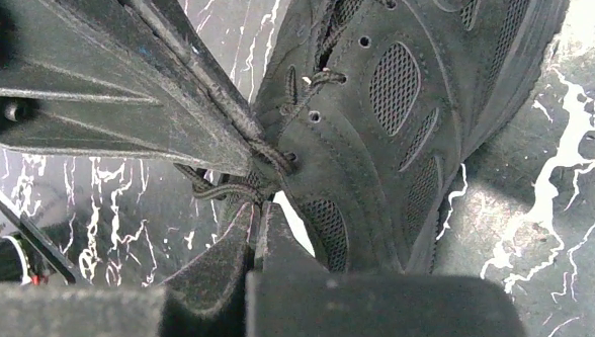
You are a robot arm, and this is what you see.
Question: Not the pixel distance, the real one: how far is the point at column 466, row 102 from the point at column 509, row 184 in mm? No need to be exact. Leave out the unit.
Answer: 66

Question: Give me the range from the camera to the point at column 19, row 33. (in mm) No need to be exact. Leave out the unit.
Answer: 112

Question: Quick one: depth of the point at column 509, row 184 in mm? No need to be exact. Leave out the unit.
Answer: 206

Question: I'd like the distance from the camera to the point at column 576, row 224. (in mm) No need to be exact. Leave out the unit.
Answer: 194

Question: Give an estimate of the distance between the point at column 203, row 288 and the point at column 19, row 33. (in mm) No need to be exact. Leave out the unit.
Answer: 88

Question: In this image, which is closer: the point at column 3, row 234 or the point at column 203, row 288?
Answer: point at column 203, row 288

